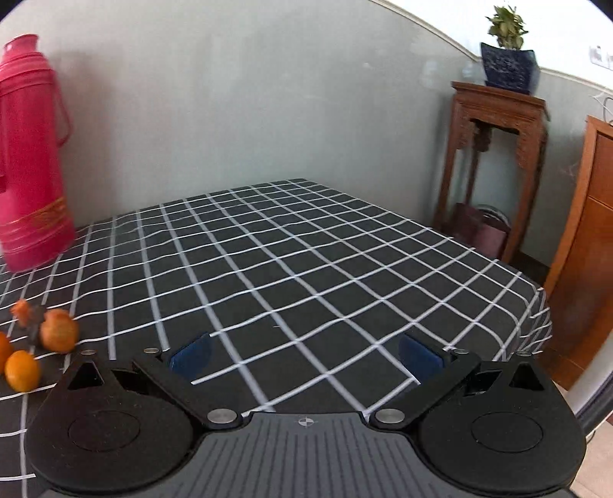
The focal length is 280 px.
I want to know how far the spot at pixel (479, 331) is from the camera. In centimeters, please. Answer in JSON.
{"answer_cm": 21.1}
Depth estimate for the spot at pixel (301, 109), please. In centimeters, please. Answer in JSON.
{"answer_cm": 58.2}
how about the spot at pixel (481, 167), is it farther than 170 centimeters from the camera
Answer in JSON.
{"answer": false}
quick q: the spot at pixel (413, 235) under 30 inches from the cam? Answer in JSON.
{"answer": true}
